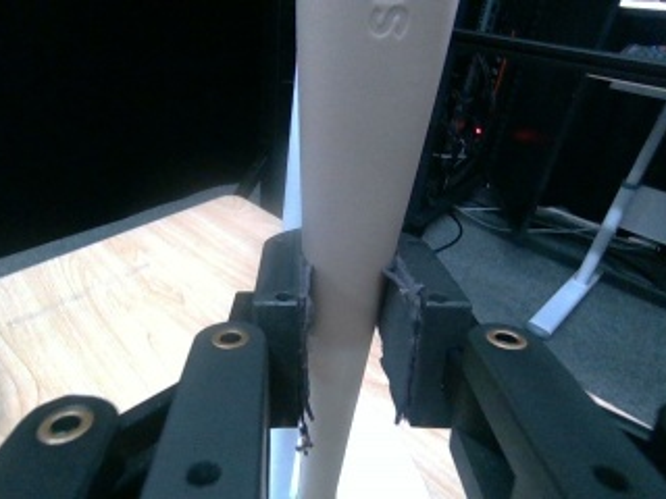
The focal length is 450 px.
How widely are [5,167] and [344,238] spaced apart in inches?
53.18

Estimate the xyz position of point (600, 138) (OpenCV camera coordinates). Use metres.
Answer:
(1.031, -0.432, 1.831)

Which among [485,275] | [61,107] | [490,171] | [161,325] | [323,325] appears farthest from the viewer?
[490,171]

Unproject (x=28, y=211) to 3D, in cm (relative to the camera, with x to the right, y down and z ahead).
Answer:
(-85.6, -10.8, 119.9)

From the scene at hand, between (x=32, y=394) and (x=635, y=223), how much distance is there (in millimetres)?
1564

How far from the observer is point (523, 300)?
58.75 inches

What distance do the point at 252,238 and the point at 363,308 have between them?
1.639ft

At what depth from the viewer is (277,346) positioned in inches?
2.98

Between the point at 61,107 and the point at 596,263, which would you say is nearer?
the point at 61,107

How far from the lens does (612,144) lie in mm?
1813

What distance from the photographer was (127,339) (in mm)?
411

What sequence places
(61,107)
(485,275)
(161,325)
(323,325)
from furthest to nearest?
(485,275) → (61,107) → (161,325) → (323,325)

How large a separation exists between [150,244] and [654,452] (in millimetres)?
551

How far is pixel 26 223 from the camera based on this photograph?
47.70 inches

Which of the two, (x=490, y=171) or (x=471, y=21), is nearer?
(x=471, y=21)

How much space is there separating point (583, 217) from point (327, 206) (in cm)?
217.7

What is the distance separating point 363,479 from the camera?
320mm

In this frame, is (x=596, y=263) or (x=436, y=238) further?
(x=436, y=238)

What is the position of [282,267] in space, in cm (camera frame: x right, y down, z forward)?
(-1.0, 0.3, 8.5)

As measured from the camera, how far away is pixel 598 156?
1.863 metres

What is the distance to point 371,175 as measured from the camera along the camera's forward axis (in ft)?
0.242

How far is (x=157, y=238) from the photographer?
55.5 centimetres

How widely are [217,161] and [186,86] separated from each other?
30.5 cm
